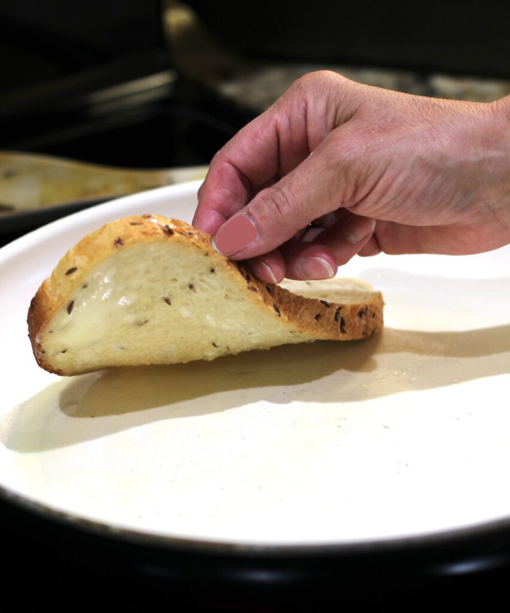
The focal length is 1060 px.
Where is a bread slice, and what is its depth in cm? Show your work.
Position in the image: (178, 303)
Edges: (33, 300), (381, 305)
Size in the image = √((381 − 33)² + (305 − 300)²) = 348 px
True size ≈ 11.8 cm
Distance = focal length × true size ÷ size in the image = 1060 × 11.8 ÷ 348 = 35.9 cm
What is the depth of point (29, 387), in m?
0.384
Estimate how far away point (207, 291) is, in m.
0.361
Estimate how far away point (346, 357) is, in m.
0.393
